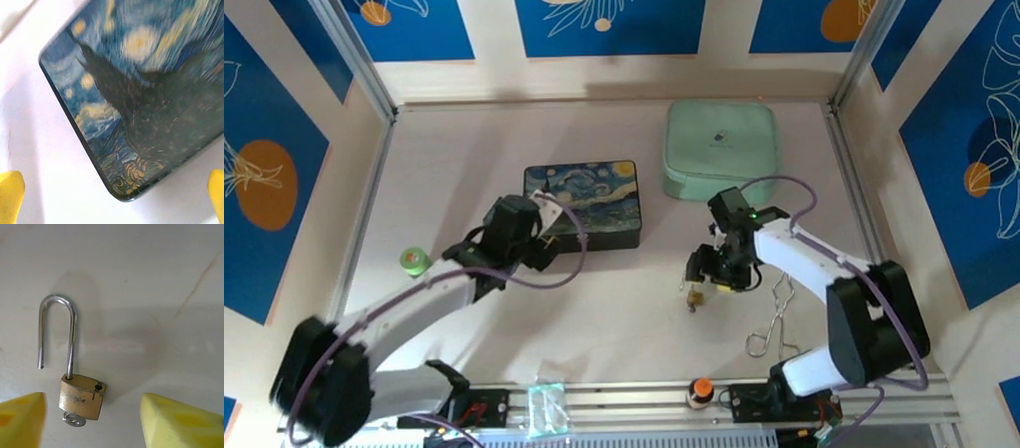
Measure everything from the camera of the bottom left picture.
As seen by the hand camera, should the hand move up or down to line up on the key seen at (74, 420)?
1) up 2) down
2
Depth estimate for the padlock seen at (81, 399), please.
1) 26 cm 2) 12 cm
2
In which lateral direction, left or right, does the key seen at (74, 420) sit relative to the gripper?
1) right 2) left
2
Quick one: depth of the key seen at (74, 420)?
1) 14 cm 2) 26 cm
1
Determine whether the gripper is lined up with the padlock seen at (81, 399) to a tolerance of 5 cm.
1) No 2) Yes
2
